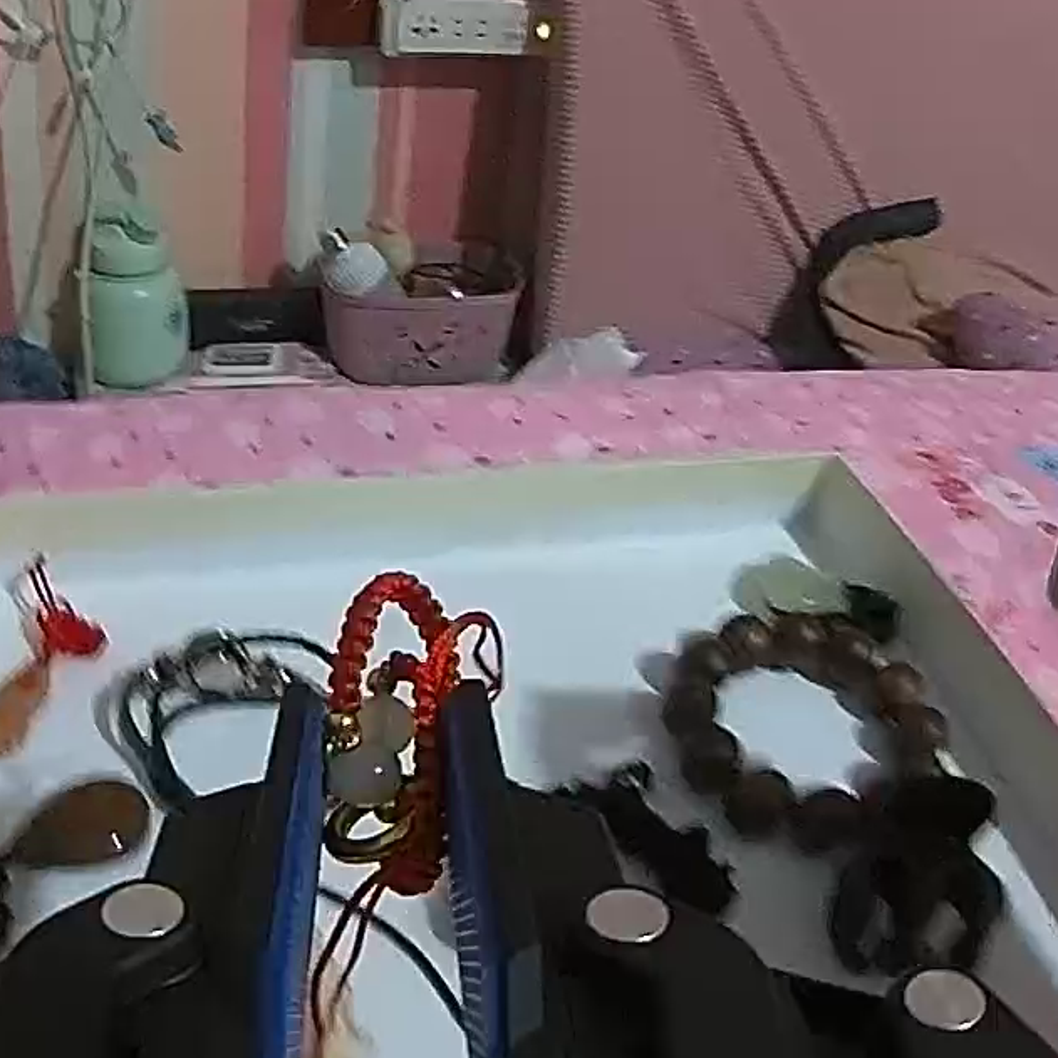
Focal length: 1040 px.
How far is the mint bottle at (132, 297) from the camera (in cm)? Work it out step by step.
True size ≈ 9.8 cm
Endpoints: (82, 300), (183, 295)
Size in pixels = √((183 - 82)² + (300 - 295)²) = 101 px
Distance from the camera = focal length · true size / size in pixels = 1040 · 9.8 / 101 = 100.9 cm
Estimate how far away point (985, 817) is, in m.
0.225
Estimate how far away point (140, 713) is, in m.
0.287
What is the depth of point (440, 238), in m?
1.109
